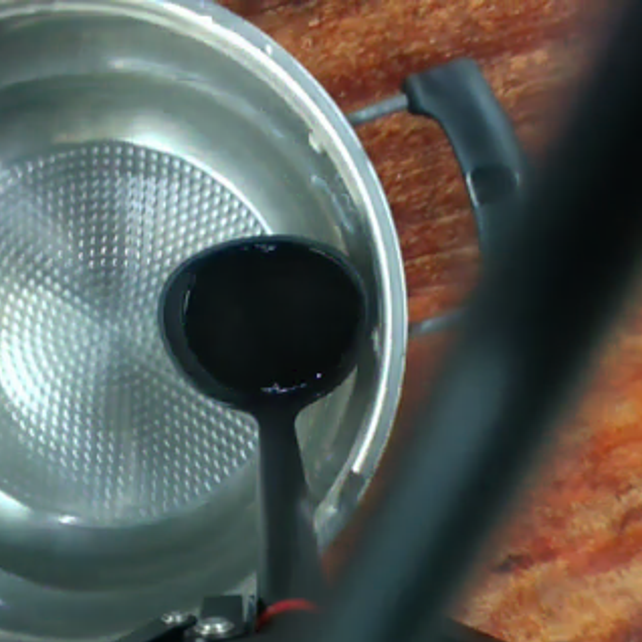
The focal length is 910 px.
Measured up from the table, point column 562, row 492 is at 0.0 inches.
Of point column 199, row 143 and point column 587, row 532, point column 587, row 532 is lower.
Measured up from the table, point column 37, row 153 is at 0.7 inches.
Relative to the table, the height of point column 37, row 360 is 0.6 inches.
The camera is 18.6 inches above the table.
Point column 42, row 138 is 0.8 inches above the table.
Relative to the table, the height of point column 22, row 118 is 1.1 inches.
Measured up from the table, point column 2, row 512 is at 0.8 inches.
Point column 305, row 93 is 3.9 inches above the table.
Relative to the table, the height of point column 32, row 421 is 0.6 inches.
